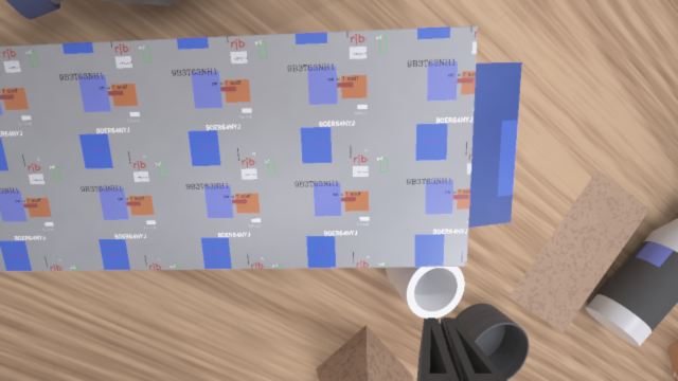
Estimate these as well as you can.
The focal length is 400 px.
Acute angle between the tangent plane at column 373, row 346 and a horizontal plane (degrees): 69
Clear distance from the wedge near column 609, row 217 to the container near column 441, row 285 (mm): 80
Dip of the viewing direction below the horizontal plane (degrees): 70
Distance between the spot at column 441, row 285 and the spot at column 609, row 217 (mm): 165
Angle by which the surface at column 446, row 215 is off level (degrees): 17
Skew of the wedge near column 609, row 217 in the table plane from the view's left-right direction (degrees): 55
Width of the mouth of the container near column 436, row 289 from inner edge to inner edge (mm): 31
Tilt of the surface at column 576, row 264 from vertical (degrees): 78
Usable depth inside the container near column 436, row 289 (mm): 35
